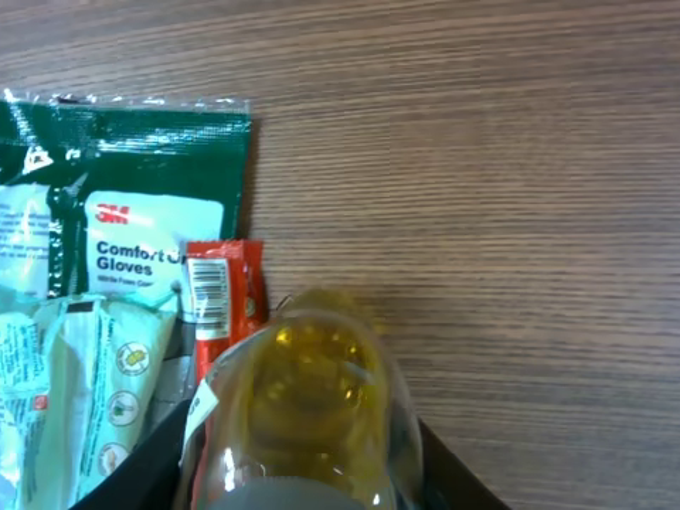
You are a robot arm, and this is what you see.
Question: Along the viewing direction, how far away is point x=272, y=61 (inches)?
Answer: 7.8

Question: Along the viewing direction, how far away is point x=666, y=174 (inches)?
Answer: 7.4

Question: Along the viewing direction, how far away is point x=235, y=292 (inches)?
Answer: 7.3

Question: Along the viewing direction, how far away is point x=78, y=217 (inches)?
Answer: 7.5

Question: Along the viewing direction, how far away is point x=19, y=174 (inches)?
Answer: 7.7

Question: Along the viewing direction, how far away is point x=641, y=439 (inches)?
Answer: 7.5

